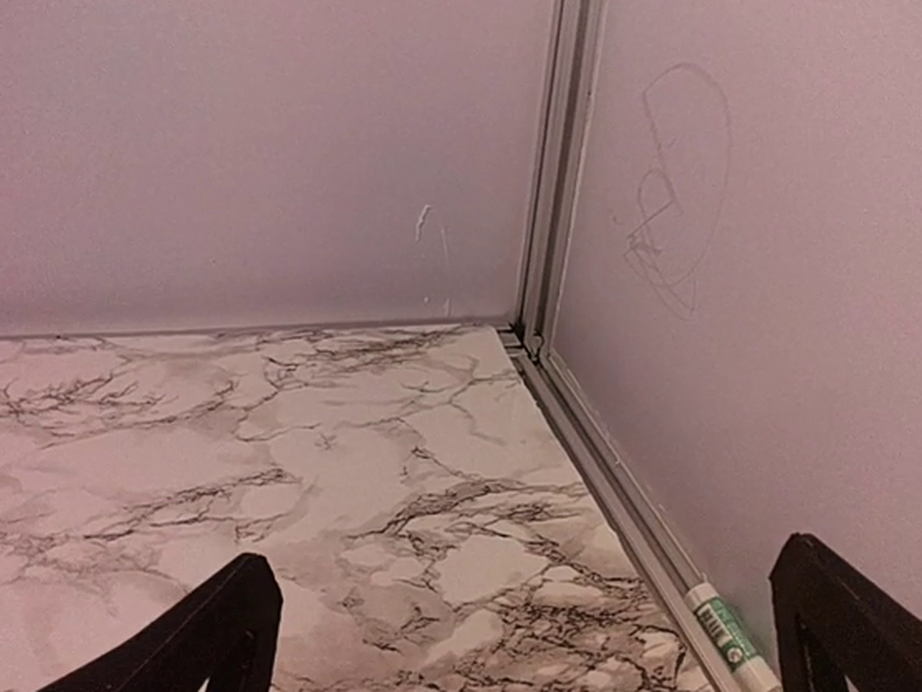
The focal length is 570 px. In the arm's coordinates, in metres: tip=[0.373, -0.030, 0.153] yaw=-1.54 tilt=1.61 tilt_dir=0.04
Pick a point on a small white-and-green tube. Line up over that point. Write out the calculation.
Small white-and-green tube: pixel (715, 616)
Going straight down, the gripper lands: below the picture
Offset right in the picture ≈ 0.118 m
Offset up in the picture ≈ 0.096 m
Picture right, in the arm's axes = (cos(yaw), sin(yaw)) = (cos(-1.54), sin(-1.54)) = (0.031, -1.000)
Picture up, in the arm's axes = (-sin(yaw), cos(yaw)) = (1.000, 0.031)
Move = offset right · picture right + offset up · picture up = 0.118 · (0.031, -1.000) + 0.096 · (1.000, 0.031) = (0.100, -0.115) m
New position = tip + move = (0.373, -0.030) + (0.100, -0.115) = (0.473, -0.145) m
Distance to move = √(0.100² + (-0.115)²) = 0.152 m
Lined up to begin with (within 0.02 m)? 0.152 ≥ 0.02, so no
